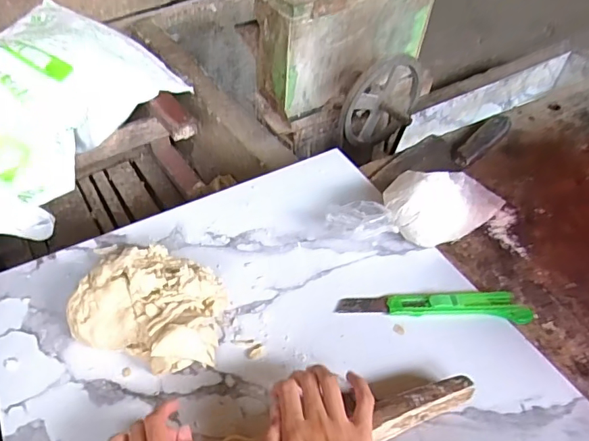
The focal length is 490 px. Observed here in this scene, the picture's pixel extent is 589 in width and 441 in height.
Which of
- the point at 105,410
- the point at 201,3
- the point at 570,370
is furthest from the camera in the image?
the point at 201,3

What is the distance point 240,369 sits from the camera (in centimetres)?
47.7

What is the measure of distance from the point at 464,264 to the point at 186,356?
1.103ft

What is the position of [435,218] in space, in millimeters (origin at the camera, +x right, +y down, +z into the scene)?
(154, -2, 565)

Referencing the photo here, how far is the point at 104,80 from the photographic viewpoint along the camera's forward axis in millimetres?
962

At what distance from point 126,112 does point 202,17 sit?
703 mm

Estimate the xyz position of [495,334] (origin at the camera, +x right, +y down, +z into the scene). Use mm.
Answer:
(197, 114, 506)

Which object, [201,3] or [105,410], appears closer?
[105,410]

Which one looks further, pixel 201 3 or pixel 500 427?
pixel 201 3

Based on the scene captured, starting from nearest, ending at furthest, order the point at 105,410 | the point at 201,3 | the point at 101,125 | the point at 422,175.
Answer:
the point at 105,410
the point at 422,175
the point at 101,125
the point at 201,3

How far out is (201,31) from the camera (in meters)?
1.607

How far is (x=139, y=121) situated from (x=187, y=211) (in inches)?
22.90

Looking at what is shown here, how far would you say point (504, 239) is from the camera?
2.039 feet

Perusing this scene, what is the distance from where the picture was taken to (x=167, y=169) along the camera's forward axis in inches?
45.00

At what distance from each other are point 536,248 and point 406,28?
0.625 meters

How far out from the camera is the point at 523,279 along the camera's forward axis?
1.895 feet

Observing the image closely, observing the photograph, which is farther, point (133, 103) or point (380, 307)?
point (133, 103)

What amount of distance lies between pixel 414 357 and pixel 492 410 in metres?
0.081

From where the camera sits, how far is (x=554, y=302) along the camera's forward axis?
55.5 centimetres

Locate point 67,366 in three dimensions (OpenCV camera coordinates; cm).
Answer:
(-23.1, 14.8, 47.0)

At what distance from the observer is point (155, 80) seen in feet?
3.477

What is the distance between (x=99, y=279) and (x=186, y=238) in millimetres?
133

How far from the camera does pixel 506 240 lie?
62.1 centimetres
